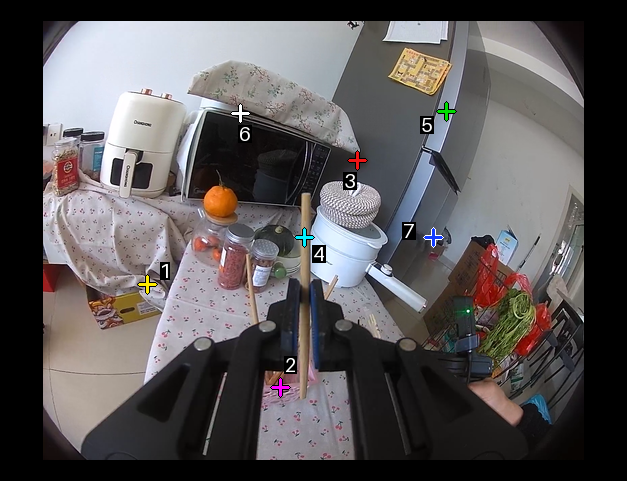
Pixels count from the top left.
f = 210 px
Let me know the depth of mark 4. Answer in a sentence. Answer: The depth is 15.0 centimetres.
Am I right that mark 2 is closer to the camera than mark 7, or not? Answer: yes
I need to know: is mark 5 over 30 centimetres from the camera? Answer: yes
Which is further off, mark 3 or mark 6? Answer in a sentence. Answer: The more distant is mark 3.
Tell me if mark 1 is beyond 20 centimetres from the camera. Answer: yes
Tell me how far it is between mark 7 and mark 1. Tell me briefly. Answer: Estimated: 141.2 centimetres.
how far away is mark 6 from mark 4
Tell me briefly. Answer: approx 47.6 centimetres
